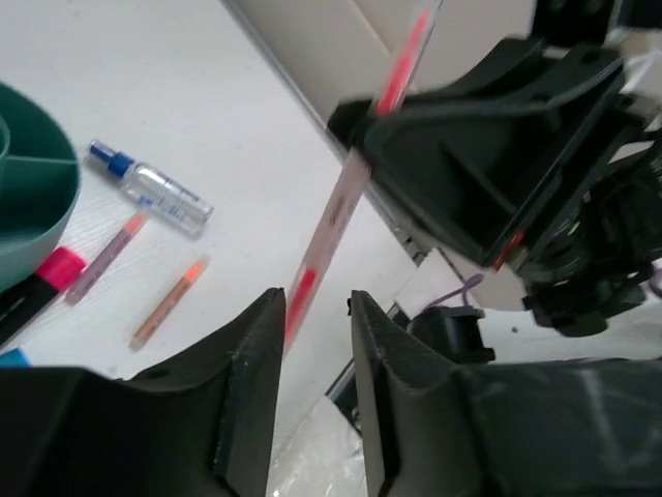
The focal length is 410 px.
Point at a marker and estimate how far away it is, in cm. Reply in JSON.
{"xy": [143, 333], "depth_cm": 35.4}
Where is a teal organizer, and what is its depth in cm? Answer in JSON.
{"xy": [39, 171], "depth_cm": 28.0}
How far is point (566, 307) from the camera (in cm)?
26.5
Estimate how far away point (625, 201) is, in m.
0.214
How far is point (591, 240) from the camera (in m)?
0.239
